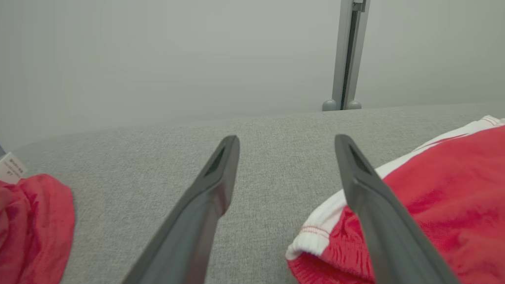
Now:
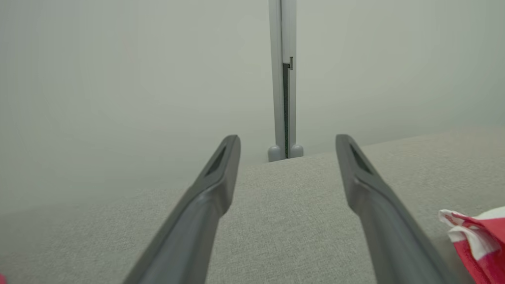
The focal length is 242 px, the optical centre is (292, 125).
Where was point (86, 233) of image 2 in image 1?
[152, 156]
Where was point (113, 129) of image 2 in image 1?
[170, 64]
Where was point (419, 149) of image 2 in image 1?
out of view
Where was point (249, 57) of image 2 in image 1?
out of view
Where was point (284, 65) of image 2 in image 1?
[354, 5]
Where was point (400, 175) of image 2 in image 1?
out of view
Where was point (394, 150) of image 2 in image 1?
[491, 109]
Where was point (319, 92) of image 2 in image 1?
[390, 40]
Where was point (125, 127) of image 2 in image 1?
[182, 62]
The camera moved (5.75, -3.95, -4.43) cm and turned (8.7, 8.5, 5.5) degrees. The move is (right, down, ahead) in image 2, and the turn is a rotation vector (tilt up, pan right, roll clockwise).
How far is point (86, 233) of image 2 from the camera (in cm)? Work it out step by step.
Same point in image 1: (152, 156)
Lens distortion: too large to triangulate
Estimated depth ≈ 27.1 cm
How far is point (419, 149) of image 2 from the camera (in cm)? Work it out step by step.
Same point in image 1: out of view, so can't triangulate
Estimated depth ≈ 44.6 cm
